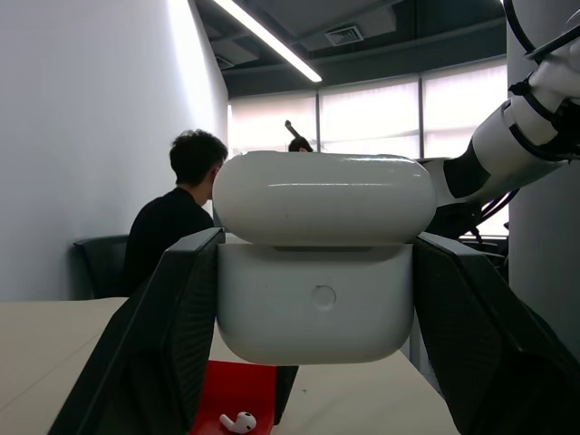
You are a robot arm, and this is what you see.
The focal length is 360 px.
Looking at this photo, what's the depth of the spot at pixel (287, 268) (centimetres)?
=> 9 cm.
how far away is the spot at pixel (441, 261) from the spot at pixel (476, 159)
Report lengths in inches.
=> 11 in.
